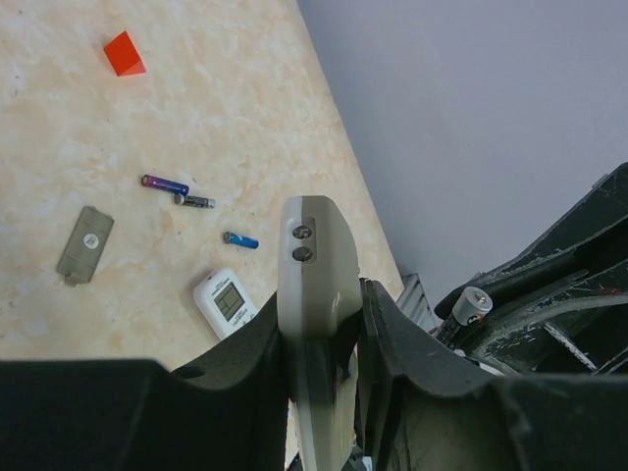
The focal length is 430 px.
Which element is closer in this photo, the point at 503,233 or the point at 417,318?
the point at 503,233

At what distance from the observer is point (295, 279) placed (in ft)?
0.345

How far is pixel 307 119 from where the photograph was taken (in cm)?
63.4

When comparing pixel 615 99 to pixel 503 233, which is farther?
pixel 503 233

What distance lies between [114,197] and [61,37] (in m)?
0.134

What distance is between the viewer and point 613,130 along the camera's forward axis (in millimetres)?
597

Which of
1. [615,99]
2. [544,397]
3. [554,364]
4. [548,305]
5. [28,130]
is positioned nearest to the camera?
[544,397]

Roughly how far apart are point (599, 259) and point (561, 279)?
0.035 metres

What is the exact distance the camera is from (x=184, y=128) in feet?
1.408

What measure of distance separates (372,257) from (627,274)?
550 millimetres

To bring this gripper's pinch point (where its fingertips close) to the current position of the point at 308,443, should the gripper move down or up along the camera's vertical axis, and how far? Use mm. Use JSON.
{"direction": "down", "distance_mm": 40}

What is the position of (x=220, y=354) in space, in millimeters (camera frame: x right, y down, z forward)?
(-19, 24, 86)

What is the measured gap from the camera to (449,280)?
31.69 inches

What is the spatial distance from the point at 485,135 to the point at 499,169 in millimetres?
61

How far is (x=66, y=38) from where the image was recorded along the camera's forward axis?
0.346 meters

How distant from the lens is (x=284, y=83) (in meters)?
0.604

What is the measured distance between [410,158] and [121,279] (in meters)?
0.557

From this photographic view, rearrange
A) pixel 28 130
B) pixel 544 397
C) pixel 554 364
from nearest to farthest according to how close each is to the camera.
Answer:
pixel 544 397
pixel 554 364
pixel 28 130

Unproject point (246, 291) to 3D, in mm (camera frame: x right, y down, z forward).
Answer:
(-67, 56, 428)

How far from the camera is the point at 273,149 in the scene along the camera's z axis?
0.545 meters

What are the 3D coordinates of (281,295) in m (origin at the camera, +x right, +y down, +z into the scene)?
(-0.008, 0.015, 0.103)

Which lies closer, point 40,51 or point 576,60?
point 40,51

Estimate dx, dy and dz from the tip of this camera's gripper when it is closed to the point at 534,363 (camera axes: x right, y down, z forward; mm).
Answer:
(86, 34, 23)

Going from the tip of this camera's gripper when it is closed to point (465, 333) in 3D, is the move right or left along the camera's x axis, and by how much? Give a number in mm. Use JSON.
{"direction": "right", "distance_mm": 45}

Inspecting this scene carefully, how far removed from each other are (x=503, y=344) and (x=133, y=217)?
0.309m

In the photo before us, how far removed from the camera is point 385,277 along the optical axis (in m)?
0.725

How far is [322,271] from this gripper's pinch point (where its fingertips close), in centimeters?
4.4
